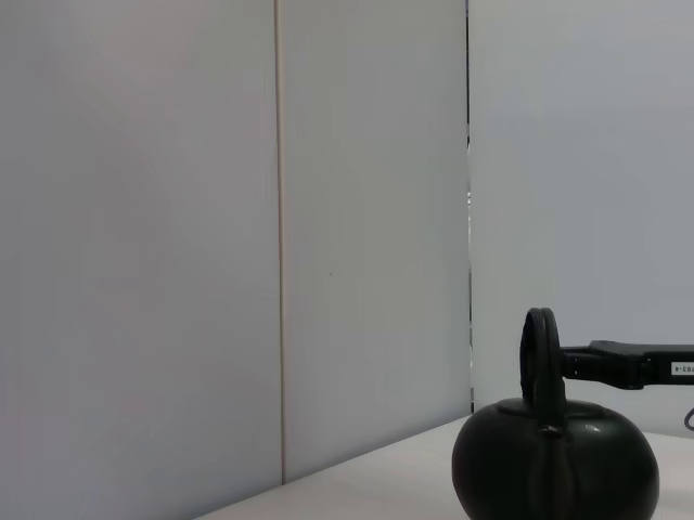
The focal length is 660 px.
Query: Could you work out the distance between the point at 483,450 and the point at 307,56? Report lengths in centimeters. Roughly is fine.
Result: ~45 centimeters
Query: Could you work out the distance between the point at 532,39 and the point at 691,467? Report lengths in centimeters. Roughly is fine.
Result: ~56 centimeters
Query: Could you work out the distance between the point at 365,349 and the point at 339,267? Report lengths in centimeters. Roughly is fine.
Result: ~11 centimeters
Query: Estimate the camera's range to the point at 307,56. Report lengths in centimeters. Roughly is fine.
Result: It's 69 centimeters away.
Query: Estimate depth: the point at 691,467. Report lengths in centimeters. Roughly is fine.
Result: About 69 centimeters.
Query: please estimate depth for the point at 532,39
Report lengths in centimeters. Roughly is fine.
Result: That's 90 centimeters.
